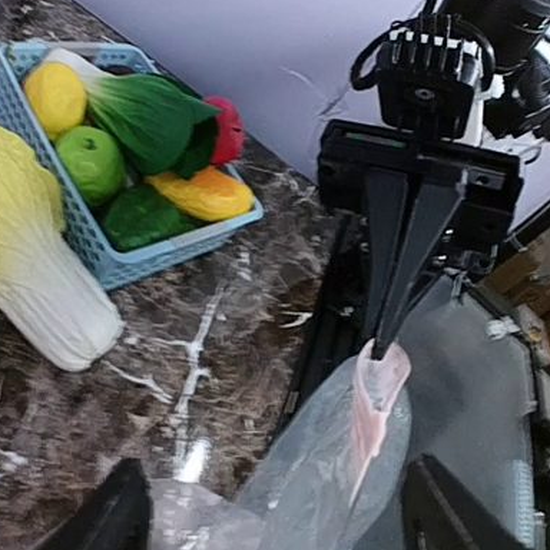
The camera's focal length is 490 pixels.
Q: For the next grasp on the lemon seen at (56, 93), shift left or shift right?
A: left
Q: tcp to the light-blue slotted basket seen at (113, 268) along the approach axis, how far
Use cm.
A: 29.3 centimeters ahead.
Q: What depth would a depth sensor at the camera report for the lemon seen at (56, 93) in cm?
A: 43.3 centimeters from the camera.
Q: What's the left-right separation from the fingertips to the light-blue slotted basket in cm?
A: Looks like 13.4 centimeters to the left.
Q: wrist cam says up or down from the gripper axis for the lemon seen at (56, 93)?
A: Move the hand up.
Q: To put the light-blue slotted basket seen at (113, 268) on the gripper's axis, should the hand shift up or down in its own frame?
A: It's down.
